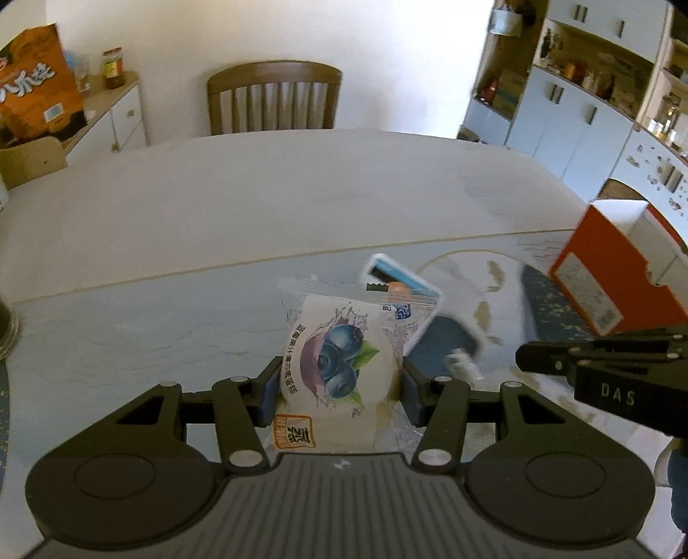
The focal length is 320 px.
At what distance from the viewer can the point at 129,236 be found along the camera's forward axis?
0.29 meters

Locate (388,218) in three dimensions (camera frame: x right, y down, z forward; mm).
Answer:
(54, -77, 357)

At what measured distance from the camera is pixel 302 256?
11.82 inches

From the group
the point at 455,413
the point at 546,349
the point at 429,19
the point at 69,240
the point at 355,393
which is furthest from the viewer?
the point at 429,19

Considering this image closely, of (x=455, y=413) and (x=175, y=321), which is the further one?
(x=175, y=321)

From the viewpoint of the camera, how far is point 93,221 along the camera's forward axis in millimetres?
302

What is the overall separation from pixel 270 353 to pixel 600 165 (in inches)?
90.80

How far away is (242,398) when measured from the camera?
3.47 inches

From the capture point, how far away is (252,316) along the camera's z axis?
24.9cm

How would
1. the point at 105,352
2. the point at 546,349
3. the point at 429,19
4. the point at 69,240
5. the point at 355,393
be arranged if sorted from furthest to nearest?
the point at 429,19 → the point at 69,240 → the point at 105,352 → the point at 546,349 → the point at 355,393

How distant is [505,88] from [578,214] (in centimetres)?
242.5

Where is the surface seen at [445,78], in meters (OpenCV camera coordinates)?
(0.424, -0.836, 1.057)

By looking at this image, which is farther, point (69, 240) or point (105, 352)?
point (69, 240)

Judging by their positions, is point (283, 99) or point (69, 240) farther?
point (283, 99)

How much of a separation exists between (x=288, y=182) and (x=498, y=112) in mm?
2734

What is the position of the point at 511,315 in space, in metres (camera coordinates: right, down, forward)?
(0.167, 0.028, 0.283)

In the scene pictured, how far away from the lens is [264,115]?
96.4 cm

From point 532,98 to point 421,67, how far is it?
5.199ft

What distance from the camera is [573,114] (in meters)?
1.56

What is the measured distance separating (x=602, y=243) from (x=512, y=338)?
14.9 centimetres

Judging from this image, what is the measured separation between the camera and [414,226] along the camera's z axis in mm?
353

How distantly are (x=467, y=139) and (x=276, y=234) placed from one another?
9.458ft

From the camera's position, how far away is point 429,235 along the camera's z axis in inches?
13.58
